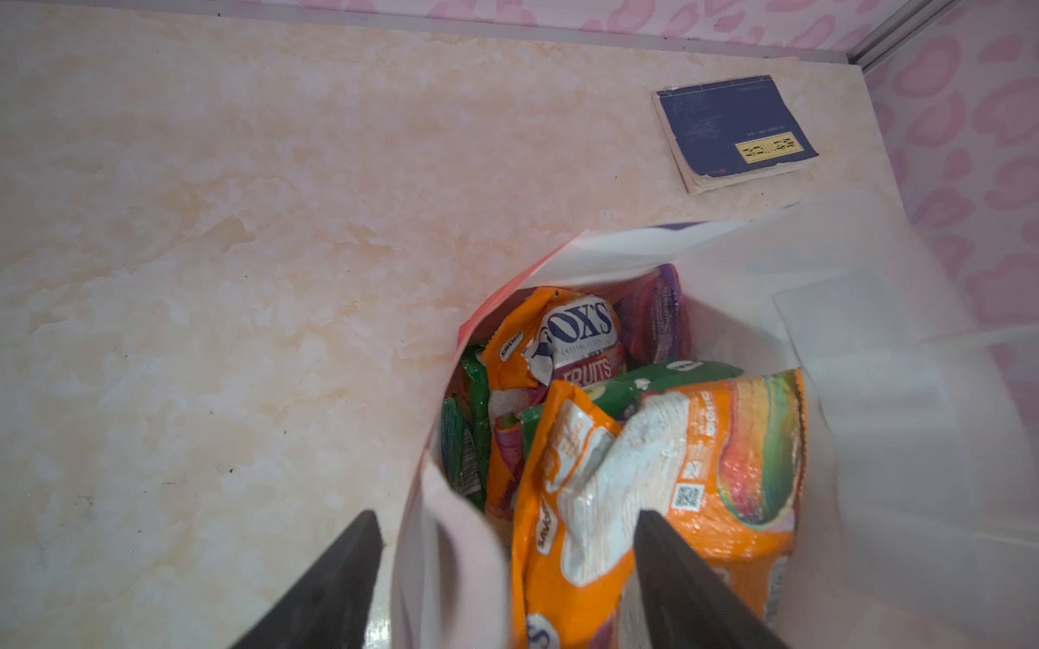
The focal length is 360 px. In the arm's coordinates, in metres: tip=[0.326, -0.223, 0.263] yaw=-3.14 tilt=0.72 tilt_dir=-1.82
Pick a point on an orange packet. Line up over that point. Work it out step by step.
Orange packet: pixel (705, 458)
Going straight down, the gripper lands at: (456, 462)
Error right in the image: about 0.089 m
Error up in the image: about 0.011 m
Image right, in the arm's axes = (cos(yaw), sin(yaw)) = (cos(-3.14), sin(-3.14)) = (-1.000, -0.002)
Image up, in the arm's axes = (-sin(yaw), cos(yaw)) = (0.002, -1.000)
Move = error right * image right + error up * image up = 0.089 * (-1.000, -0.002) + 0.011 * (0.002, -1.000) = (-0.089, -0.011) m
New position = tip + move = (0.326, -0.223) + (-0.089, -0.011) = (0.237, -0.234) m
Length of the move = sqrt((-0.089)^2 + (-0.011)^2) = 0.090 m
Lined up before moving (within 0.02 m)? 0.090 >= 0.02, so no
